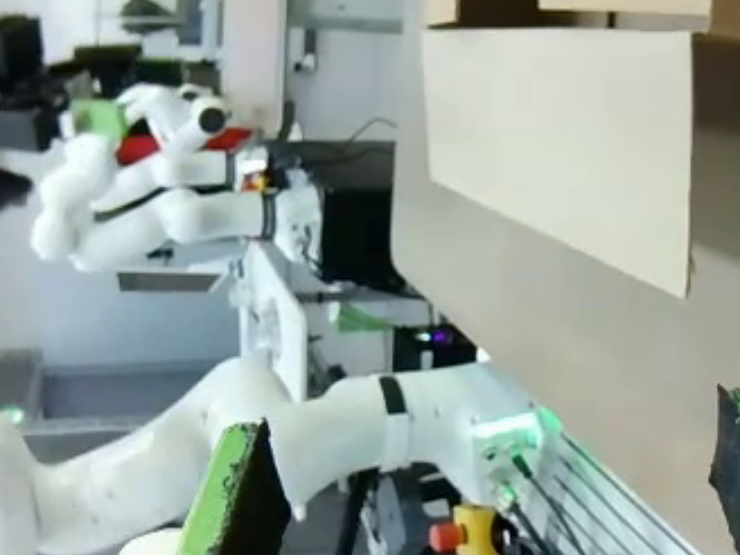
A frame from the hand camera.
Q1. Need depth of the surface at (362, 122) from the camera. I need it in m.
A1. approximately 3.673 meters

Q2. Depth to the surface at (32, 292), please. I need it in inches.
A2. approximately 191.6 inches

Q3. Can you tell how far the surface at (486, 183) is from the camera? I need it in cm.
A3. approximately 54.2 centimeters

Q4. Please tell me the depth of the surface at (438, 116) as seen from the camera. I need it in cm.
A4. approximately 61.5 centimeters

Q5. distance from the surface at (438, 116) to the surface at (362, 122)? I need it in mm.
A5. approximately 3112 millimeters

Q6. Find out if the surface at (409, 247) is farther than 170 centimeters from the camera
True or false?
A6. false

